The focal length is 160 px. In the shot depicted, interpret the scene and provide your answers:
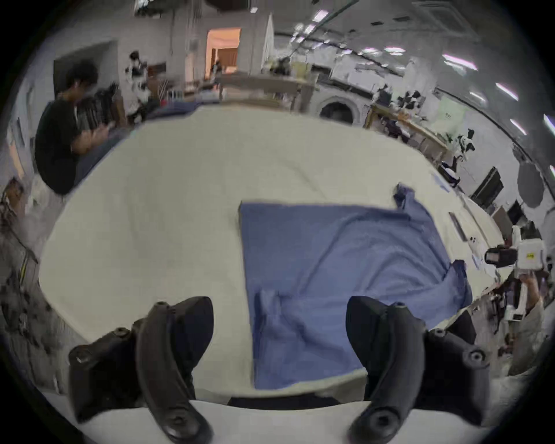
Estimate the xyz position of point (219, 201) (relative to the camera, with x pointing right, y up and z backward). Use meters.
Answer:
(-0.120, 0.044, -0.326)

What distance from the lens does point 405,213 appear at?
0.397 m

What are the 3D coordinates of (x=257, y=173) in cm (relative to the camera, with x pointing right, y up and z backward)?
(-5.1, 12.5, -40.5)

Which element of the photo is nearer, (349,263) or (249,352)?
(249,352)

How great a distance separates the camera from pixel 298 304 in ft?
0.760

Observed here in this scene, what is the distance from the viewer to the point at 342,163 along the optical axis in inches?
20.90

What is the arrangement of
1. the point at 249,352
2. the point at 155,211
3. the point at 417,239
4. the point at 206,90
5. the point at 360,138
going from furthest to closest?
1. the point at 206,90
2. the point at 360,138
3. the point at 417,239
4. the point at 155,211
5. the point at 249,352

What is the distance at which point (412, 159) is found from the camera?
2.582 feet

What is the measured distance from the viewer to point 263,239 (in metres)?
0.289

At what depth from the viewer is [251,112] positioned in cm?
74.8

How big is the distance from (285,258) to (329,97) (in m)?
1.527

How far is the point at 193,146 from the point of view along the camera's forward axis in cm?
44.6

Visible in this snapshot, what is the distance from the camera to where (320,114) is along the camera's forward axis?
50.90 inches

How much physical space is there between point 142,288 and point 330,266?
0.326 m

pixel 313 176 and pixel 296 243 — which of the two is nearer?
pixel 296 243

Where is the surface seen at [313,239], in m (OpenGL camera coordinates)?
(0.067, -0.031, -0.306)

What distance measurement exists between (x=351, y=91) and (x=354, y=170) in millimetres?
1201

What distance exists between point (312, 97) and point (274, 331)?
5.288 feet

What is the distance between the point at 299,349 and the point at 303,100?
5.856 ft

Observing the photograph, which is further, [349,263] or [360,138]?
[360,138]

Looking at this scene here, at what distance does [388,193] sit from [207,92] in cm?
373.0

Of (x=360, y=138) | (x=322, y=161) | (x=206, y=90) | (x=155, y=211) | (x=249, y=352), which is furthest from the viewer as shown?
(x=206, y=90)

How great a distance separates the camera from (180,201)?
309 mm
